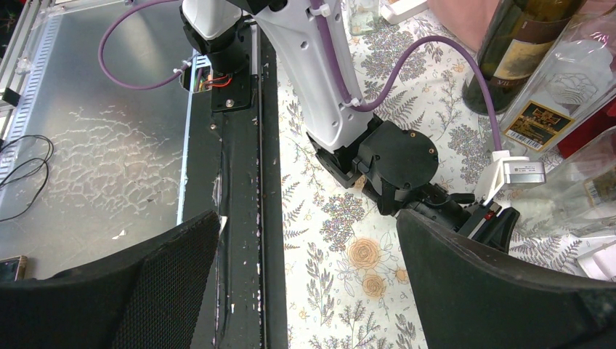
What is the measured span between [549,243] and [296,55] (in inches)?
15.10

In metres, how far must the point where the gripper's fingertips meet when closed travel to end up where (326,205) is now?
0.303

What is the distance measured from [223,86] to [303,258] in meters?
0.331

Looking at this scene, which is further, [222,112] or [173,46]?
[173,46]

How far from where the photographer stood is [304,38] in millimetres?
230

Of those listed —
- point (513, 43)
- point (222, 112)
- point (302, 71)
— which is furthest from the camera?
point (222, 112)

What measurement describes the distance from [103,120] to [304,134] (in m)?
0.385

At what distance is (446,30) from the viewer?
53.4 centimetres

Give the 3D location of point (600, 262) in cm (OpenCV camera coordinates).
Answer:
(33.1, 9.6, 35.6)

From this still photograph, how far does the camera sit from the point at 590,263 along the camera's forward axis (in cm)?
36.1

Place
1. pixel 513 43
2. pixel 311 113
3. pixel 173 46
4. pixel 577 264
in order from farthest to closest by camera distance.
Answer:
pixel 173 46, pixel 577 264, pixel 513 43, pixel 311 113

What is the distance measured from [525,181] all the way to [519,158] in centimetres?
2.4

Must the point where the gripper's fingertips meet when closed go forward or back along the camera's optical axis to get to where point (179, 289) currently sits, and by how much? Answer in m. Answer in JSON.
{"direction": "back", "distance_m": 0.045}

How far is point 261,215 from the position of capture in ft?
1.516

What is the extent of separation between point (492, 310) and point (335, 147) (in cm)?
26.4

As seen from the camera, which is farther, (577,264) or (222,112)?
(222,112)

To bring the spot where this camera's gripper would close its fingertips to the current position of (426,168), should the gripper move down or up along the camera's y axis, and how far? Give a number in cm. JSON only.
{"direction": "up", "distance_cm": 2.7}

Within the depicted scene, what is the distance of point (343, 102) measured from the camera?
29.1 centimetres

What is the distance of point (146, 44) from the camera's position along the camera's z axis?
641mm

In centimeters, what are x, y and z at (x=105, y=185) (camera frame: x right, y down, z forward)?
(-34.4, 1.3, 52.2)

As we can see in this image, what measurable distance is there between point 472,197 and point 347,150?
0.142 m

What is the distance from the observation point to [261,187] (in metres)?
0.479

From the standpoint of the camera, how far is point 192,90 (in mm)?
573

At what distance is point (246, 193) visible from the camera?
1.566 ft

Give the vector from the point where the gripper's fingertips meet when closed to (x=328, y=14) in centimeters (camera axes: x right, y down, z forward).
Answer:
(1.3, -13.4, 7.2)

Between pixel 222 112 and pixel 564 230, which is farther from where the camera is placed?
pixel 222 112

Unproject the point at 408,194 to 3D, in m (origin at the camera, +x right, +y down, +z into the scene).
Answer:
(0.092, 0.015, 0.297)
